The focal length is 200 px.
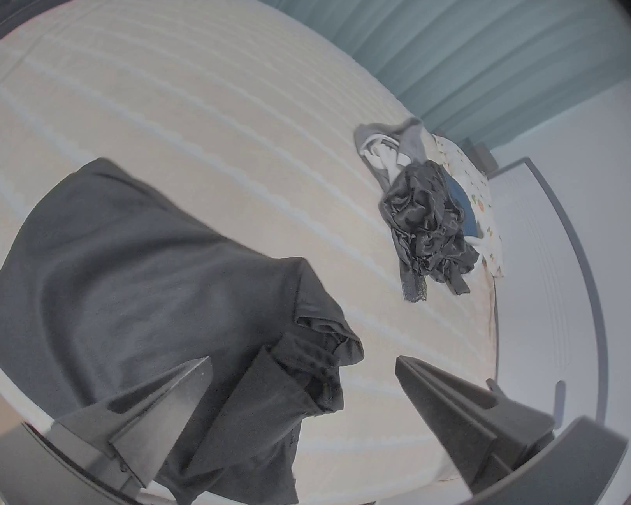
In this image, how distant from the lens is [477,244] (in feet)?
1.370

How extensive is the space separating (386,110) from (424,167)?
445mm

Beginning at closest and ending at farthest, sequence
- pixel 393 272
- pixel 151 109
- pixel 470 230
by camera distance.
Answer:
1. pixel 151 109
2. pixel 393 272
3. pixel 470 230

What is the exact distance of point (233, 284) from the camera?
15.2 cm

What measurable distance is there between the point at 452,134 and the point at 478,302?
1.309 meters

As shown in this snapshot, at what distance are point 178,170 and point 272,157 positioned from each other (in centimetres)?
11.7

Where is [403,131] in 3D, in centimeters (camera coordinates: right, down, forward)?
(17.9, -24.4, 35.6)

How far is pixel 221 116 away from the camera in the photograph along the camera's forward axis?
21.7 cm

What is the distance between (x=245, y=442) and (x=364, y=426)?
0.159 metres

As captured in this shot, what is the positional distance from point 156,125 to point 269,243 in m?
0.189

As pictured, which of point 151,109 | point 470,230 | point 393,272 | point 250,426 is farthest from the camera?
point 470,230

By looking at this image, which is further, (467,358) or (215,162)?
(467,358)

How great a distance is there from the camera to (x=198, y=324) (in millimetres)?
126

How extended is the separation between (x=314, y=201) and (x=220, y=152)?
12.8 centimetres

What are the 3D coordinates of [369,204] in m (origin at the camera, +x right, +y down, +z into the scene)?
(0.090, -0.080, 0.331)

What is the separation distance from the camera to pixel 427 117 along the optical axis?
1172mm

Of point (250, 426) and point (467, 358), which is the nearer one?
point (250, 426)

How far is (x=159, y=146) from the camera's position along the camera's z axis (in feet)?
0.529

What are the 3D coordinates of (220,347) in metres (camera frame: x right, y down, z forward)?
(-0.070, 0.070, 0.131)

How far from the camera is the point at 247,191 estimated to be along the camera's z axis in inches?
8.13

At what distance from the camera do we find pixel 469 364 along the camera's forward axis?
1.406 ft

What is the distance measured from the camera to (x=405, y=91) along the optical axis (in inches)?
41.79

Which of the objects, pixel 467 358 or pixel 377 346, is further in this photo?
pixel 467 358
